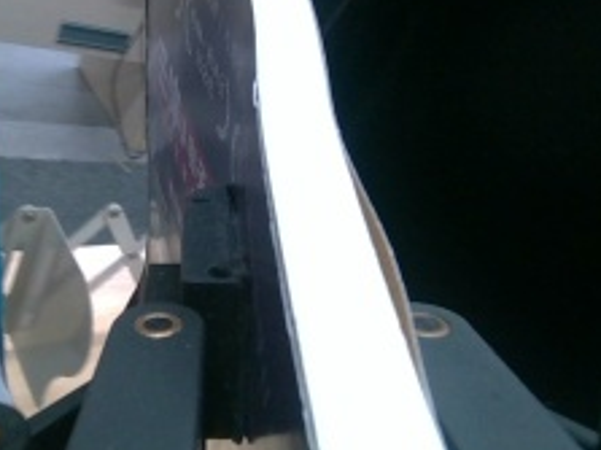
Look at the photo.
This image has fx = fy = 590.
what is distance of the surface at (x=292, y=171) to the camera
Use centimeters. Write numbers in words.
Seven centimetres.

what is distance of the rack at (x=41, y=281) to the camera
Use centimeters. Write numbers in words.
Forty centimetres.

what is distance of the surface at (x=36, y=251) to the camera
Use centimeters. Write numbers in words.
Forty centimetres.

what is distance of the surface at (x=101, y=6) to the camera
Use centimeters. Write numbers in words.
One hundred fifty-one centimetres.

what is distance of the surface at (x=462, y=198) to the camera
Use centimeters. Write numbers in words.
One hundred fifty-one centimetres.

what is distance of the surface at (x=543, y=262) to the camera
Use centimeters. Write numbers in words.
One hundred thirty-six centimetres.

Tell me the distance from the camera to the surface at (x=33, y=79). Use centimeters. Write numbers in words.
One hundred ninety-seven centimetres.

